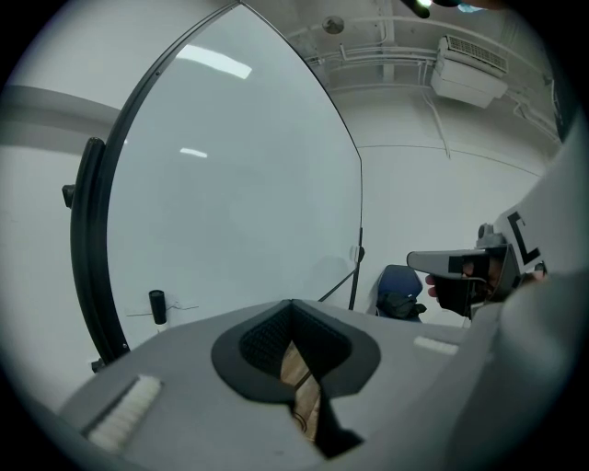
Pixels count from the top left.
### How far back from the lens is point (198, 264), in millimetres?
around 157 millimetres

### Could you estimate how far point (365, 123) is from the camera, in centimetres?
around 141.7 centimetres

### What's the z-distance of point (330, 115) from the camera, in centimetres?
around 48.8 centimetres

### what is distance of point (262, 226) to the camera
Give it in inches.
around 9.5 inches

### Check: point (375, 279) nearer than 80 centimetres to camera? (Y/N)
N

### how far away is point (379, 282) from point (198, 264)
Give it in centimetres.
around 154.1 centimetres

